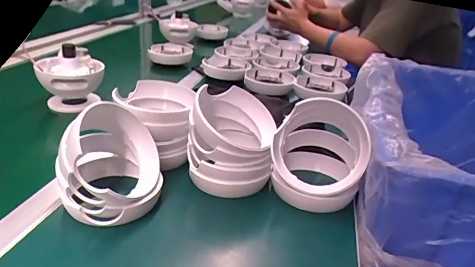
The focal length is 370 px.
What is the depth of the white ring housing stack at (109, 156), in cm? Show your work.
Edge pixels: (107, 101), (107, 227)
Actual size ≈ 14.5 cm
Size in pixels = 227 − 101 = 126 px
Distance from the camera = focal length × actual size ÷ size in pixels = 370 × 14.5 ÷ 126 = 42.6 cm
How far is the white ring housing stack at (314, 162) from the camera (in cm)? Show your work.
Edge pixels: (320, 97), (320, 213)
Actual size ≈ 15.1 cm
Size in pixels = 213 − 97 = 116 px
Distance from the camera = focal length × actual size ÷ size in pixels = 370 × 15.1 ÷ 116 = 48.2 cm
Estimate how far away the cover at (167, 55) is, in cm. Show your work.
Edge pixels: (147, 52), (193, 52)
Actual size ≈ 12.5 cm
Size in pixels = 193 − 147 = 46 px
Distance from the camera = focal length × actual size ÷ size in pixels = 370 × 12.5 ÷ 46 = 100.5 cm
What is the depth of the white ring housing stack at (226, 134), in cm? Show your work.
Edge pixels: (232, 85), (232, 198)
Actual size ≈ 15.1 cm
Size in pixels = 198 − 85 = 113 px
Distance from the camera = focal length × actual size ÷ size in pixels = 370 × 15.1 ÷ 113 = 49.4 cm
